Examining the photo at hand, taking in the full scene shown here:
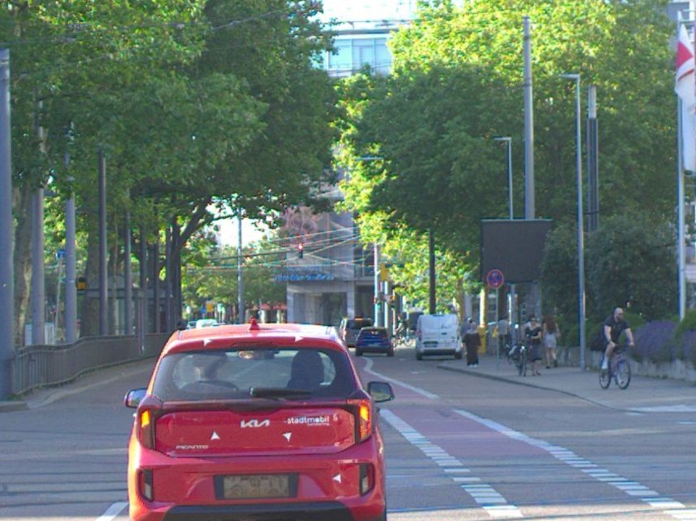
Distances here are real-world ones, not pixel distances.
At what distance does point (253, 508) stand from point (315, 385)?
81 cm

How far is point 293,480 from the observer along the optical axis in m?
16.6

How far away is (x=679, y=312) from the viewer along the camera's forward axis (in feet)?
233

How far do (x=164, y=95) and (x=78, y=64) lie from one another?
2.71m

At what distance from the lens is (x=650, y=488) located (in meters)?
23.0

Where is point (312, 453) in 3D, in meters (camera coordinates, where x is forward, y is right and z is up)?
(16.51, -0.21, -1.13)

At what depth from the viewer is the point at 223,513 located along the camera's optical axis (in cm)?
1649

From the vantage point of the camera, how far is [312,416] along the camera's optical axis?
16569 millimetres

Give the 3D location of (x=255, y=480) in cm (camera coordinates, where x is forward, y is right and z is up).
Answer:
(1654, -54, -129)

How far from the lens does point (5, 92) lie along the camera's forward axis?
56660mm

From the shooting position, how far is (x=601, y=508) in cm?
2107

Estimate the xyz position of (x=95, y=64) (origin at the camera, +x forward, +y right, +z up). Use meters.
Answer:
(57.43, -5.16, 3.97)

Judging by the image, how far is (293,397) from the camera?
54.6 ft

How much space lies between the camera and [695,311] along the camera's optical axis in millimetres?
67575
